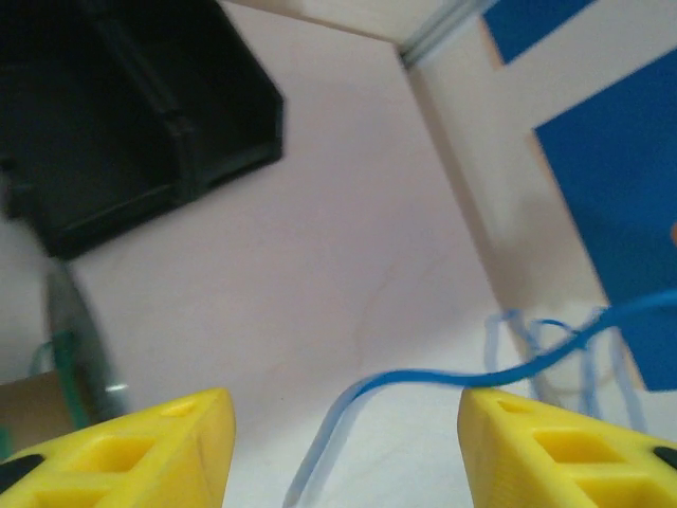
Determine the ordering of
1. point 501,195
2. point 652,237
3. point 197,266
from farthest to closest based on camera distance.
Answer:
1. point 501,195
2. point 652,237
3. point 197,266

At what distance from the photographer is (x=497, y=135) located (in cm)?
68.3

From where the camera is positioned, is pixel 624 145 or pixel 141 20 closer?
pixel 141 20

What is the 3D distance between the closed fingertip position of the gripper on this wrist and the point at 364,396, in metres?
0.370

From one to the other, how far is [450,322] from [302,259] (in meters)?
0.241

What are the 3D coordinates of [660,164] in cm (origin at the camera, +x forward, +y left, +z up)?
(53.6, -41.9, 11.6)

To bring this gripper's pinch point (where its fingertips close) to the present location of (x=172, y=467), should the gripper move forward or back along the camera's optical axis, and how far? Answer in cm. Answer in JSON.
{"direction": "back", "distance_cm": 3.0}

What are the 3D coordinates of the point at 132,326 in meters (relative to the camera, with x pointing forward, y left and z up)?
(0.330, 0.165, -0.058)

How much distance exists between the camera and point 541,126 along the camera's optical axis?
633mm

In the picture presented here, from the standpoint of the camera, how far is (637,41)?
1.750ft

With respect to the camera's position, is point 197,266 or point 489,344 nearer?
point 197,266

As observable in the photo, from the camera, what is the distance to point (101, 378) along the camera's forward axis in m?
0.158

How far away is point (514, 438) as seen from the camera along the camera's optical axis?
0.068m

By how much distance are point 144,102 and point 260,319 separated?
0.693 feet

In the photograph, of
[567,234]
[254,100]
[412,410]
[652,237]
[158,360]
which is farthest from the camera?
[567,234]

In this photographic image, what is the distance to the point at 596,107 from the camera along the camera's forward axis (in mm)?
577

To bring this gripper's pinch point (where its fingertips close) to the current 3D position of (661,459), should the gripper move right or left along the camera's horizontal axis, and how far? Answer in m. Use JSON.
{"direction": "right", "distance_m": 0.046}

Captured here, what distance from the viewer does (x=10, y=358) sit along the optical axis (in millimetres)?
278

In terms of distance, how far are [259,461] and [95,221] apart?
0.775 ft

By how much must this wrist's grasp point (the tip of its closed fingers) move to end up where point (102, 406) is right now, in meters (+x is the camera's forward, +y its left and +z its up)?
(0.071, 0.096, -0.026)

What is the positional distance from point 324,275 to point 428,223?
222 millimetres

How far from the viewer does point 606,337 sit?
611 millimetres

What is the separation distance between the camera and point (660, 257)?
55.1cm

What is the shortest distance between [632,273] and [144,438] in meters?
0.671

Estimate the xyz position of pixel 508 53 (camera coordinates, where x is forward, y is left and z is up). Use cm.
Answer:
(65.0, -26.7, 31.5)

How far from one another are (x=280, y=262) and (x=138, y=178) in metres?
0.156

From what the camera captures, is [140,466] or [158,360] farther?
[158,360]
